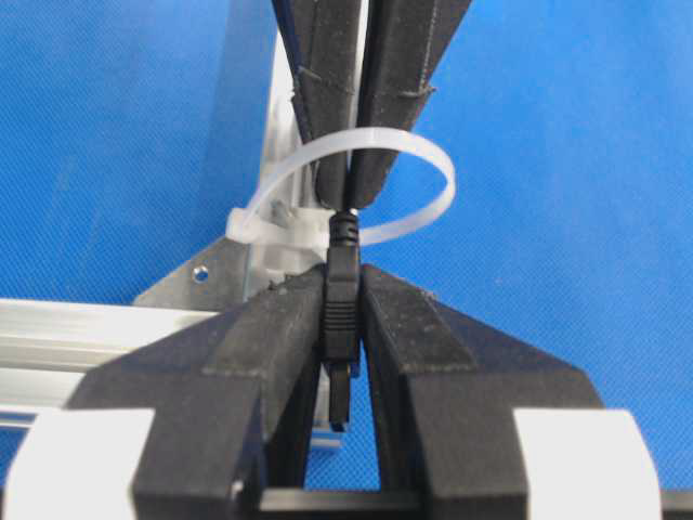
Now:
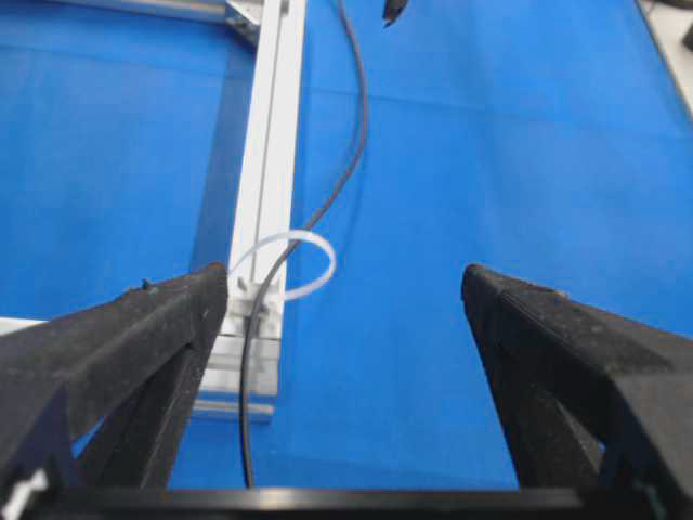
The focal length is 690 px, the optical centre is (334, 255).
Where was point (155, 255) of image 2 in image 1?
[145, 150]
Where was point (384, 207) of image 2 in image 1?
[524, 51]
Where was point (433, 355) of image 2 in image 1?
[617, 319]
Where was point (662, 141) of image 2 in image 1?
out of view
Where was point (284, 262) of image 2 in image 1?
hidden
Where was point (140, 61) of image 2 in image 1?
out of view
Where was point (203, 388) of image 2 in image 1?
hidden
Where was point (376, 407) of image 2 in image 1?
hidden
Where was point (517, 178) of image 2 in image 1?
out of view
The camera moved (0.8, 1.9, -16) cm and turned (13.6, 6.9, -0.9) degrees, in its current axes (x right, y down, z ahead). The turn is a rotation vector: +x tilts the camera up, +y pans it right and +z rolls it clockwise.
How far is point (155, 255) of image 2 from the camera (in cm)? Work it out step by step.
Same point in image 1: (145, 150)
Lens distortion: small
With the camera's turn undone = (145, 150) rotated by (-13.6, -6.9, 0.9) degrees = (54, 310)
Shift in x = 54 - 155 = -101 px
Pixels from centre = 54 - 334 = -280 px
Depth = (focal length × move right - pixels from centre × move ahead) / shift = (690 × 0.8 - (-280) × (-16)) / (-101) = (552 - 4480) / (-101) = -3928 / (-101) = 38.9 cm
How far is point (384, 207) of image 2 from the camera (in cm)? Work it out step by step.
Same point in image 1: (524, 51)
Lens distortion: small
With the camera's turn undone = (524, 51) rotated by (-13.6, -6.9, 0.9) degrees = (433, 226)
Shift in x = 433 - 384 = 49 px
Pixels from centre = 433 - 334 = 99 px
Depth = (focal length × move right - pixels from centre × move ahead) / shift = (690 × 0.8 - 99 × (-16)) / 49 = (552 - (-1584)) / 49 = 2136 / 49 = 43.6 cm
